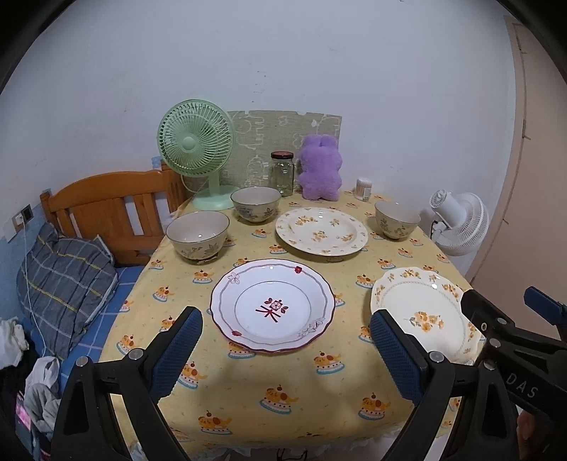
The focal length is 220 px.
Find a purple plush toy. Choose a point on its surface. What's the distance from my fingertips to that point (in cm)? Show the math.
Where the fingertips would meet: at (285, 304), depth: about 13.1 cm
Purple plush toy: at (319, 179), depth: about 64.7 cm
Forward = object depth - fingertip depth = 64.7 - 13.1 = 51.6 cm
Right of the fingertips: about 10.5 cm
Down from the fingertips: about -24.4 cm
Distance = sqrt(forward^2 + right^2 + down^2) = sqrt(51.6^2 + 10.5^2 + (-24.4)^2) = 58.0 cm
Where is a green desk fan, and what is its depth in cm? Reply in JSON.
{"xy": [195, 133], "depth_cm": 43.8}
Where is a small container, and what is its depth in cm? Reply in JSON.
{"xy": [282, 167], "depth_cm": 63.8}
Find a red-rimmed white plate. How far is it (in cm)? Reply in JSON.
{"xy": [268, 304], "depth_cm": 32.6}
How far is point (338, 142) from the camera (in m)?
0.688
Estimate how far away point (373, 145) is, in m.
0.694
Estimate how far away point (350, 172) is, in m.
0.752
